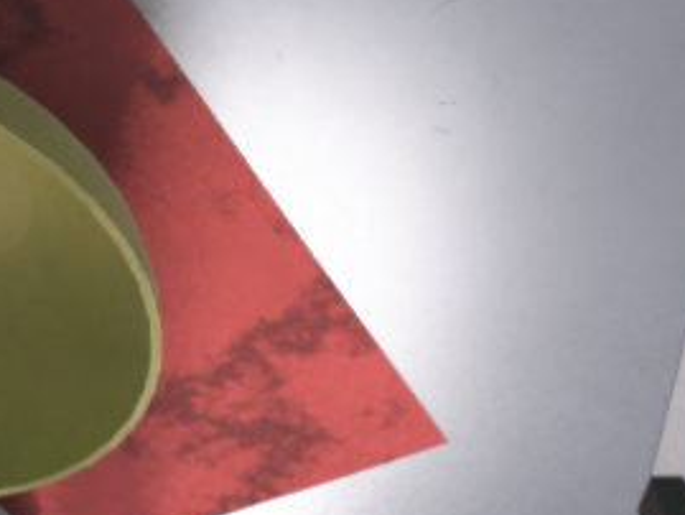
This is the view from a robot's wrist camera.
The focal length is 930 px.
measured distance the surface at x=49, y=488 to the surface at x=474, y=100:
10.4 inches
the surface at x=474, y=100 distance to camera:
11.6 inches
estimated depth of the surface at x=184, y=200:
12.4 inches
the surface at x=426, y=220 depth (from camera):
12.8 inches
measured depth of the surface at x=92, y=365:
12.4 inches
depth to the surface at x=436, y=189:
12.5 inches
